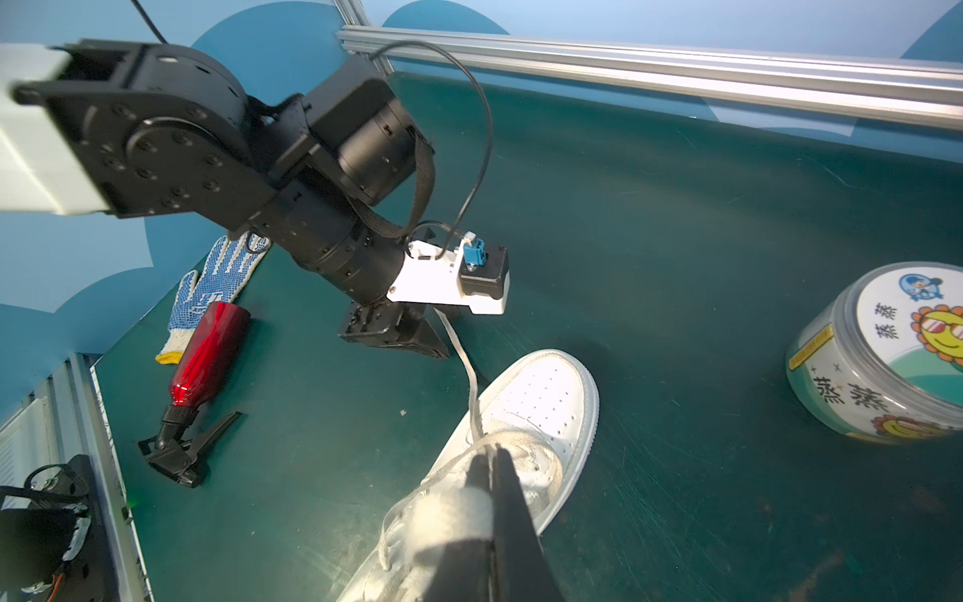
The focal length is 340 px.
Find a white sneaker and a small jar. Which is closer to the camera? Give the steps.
White sneaker: at (539, 402), depth ~ 24.7 cm
Small jar: at (874, 362), depth ~ 18.4 cm
Compare the depths: 18.4 < 24.7
Answer: small jar
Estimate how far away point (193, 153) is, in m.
0.16
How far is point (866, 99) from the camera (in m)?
0.28
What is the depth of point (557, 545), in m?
0.25
